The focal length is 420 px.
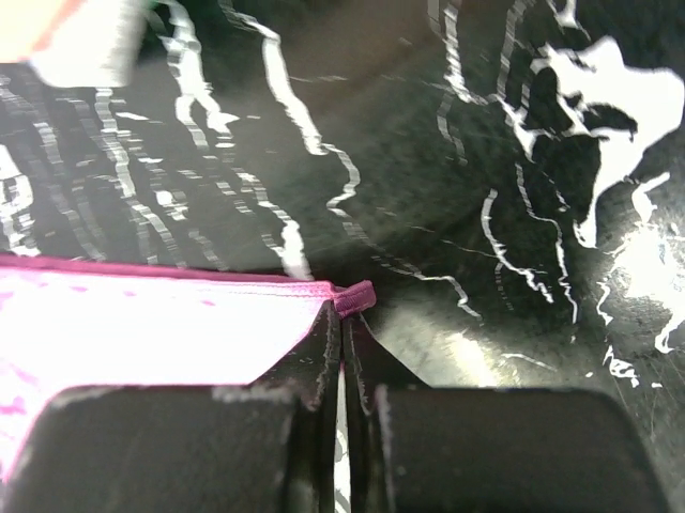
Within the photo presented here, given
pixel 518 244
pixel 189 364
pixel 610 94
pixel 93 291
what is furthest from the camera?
pixel 93 291

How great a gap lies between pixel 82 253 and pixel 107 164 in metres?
0.07

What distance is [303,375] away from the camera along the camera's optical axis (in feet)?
0.28

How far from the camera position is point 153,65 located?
197 mm

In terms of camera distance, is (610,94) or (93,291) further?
(93,291)

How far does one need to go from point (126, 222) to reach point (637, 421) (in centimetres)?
25.1

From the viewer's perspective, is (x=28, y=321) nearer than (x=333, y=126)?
No

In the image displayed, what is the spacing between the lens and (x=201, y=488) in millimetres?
30

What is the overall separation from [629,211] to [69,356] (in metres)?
0.30

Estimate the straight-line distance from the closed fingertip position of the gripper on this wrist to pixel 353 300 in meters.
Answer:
0.01

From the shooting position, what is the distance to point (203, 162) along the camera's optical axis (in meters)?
0.20

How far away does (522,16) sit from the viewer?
0.12 meters

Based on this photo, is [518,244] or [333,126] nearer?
[518,244]

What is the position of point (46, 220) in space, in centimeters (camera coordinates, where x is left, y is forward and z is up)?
(20.2, 27.8, 2.7)

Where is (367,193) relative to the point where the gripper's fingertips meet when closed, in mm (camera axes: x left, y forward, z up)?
(-10, 9, 45)

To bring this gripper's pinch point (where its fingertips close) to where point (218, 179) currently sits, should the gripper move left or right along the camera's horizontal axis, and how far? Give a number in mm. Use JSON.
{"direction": "left", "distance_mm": 57}

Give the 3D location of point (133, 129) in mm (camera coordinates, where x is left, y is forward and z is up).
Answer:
(110, 215, 68)

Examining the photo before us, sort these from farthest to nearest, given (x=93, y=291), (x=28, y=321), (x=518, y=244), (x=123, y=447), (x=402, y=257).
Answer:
(x=28, y=321) → (x=93, y=291) → (x=402, y=257) → (x=518, y=244) → (x=123, y=447)

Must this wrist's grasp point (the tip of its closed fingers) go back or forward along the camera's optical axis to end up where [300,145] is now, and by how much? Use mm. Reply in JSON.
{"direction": "forward", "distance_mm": 19}

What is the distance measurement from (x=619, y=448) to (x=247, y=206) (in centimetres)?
17.5

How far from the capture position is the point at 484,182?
137 millimetres

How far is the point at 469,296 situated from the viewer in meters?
0.15

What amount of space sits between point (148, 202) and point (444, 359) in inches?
6.72

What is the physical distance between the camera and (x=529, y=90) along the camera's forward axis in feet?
0.41

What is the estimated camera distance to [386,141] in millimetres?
150

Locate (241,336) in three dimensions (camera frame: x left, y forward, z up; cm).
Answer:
(5.1, 20.3, -3.6)

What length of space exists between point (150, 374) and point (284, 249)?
120 mm
